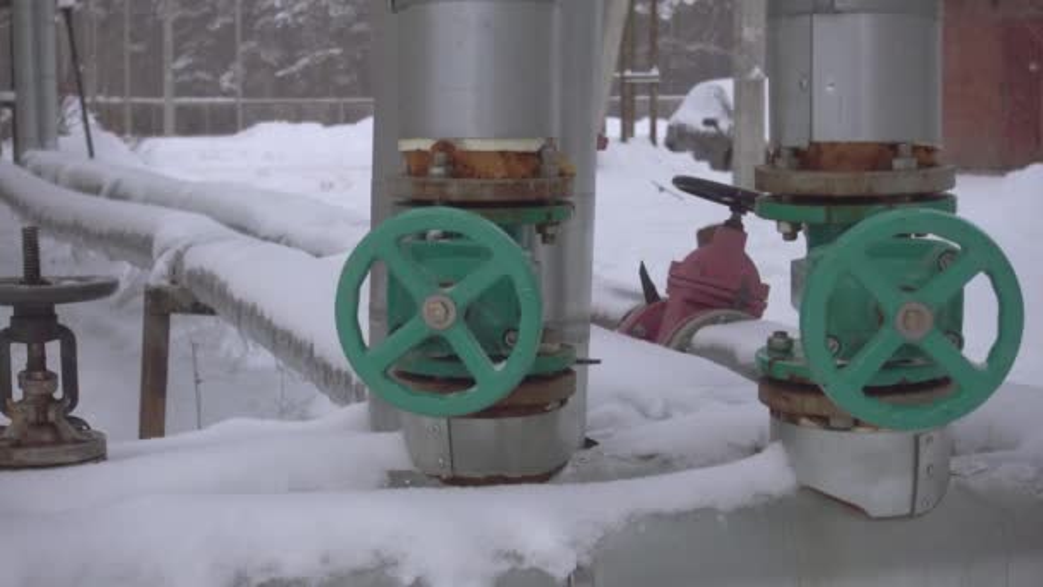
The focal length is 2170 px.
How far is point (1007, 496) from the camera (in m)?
2.563
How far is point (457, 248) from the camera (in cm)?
238.7
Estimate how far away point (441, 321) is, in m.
2.339
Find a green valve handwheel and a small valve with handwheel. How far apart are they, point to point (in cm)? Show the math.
Green valve handwheel: pixel (911, 320), depth ≈ 232.6 cm
Small valve with handwheel: pixel (448, 316), depth ≈ 233.8 cm
Offset across the image ≈ 49.6 cm
Depth offset = 233.8 − 232.6 = 1.2 cm
Distance = √(offset across the image² + depth offset²) = √(49.6² + 1.2²) = 49.6 cm
